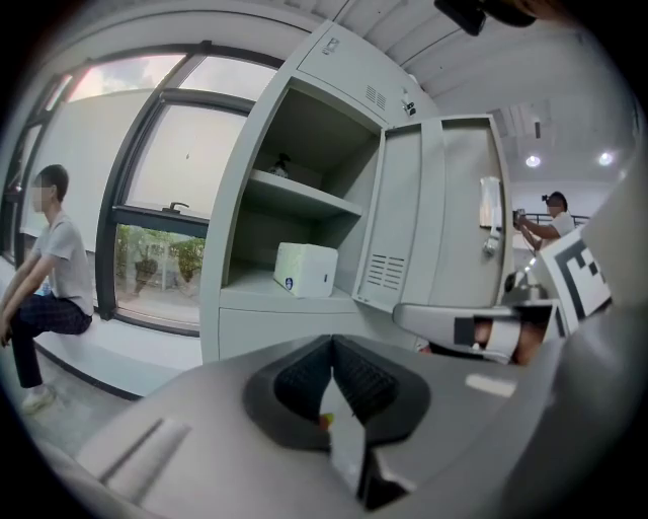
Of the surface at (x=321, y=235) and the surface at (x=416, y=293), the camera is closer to the surface at (x=416, y=293).
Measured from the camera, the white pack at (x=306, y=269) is twenty-five centimetres away.
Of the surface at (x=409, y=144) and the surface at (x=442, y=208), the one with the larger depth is the surface at (x=409, y=144).
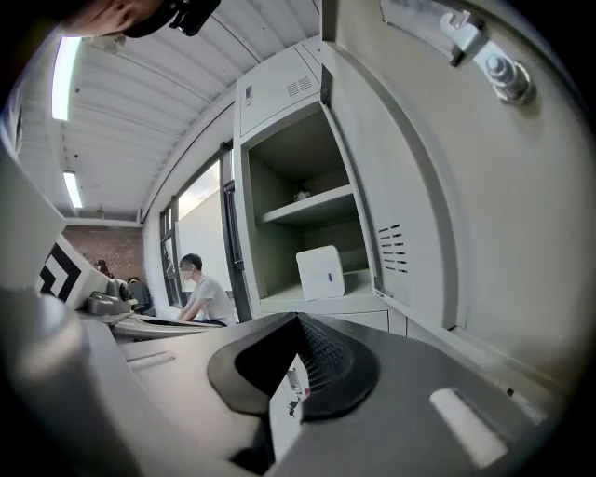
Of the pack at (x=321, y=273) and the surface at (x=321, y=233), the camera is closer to the pack at (x=321, y=273).
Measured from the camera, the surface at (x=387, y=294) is seventeen centimetres away.
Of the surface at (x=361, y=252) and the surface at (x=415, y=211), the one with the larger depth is the surface at (x=361, y=252).
